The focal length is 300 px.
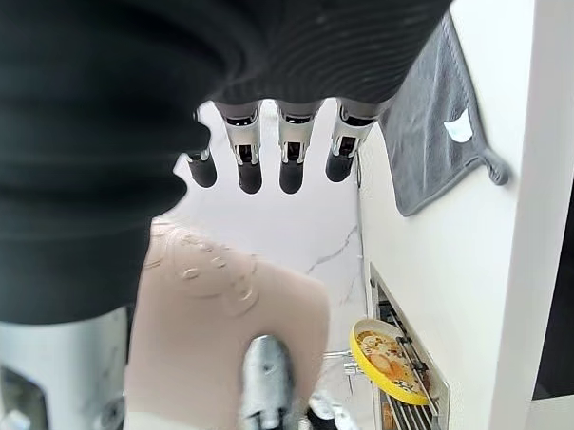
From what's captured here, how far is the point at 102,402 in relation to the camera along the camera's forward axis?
0.057 meters

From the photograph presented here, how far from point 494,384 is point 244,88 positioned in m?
0.341

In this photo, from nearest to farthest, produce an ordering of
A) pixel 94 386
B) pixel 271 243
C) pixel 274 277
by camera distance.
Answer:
pixel 94 386 < pixel 274 277 < pixel 271 243

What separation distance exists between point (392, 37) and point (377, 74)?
0.043 feet

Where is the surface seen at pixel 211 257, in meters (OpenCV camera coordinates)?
(-0.033, 0.019, 0.127)

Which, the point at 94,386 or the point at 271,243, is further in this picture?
the point at 271,243

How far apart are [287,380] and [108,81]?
0.109 m

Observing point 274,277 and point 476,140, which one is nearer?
point 274,277

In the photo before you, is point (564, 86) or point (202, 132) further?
point (564, 86)

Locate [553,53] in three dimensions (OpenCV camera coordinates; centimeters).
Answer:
(16.9, -10.2, 20.4)

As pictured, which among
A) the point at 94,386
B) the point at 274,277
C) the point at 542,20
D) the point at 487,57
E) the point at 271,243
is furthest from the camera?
the point at 271,243

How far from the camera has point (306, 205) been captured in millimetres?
800

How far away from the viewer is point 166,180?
5.8 cm

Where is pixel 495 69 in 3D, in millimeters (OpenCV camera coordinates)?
(159, -111, 245)

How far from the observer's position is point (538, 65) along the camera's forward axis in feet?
0.682

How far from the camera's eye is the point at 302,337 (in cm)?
12.4

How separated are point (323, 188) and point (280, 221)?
0.143m

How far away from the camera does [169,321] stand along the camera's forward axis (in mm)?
111

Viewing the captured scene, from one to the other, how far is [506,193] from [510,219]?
0.021 metres

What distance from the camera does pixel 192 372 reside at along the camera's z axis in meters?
0.111

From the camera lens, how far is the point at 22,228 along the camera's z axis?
0.135 feet

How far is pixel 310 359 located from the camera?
122 millimetres

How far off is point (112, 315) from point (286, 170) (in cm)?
12.3
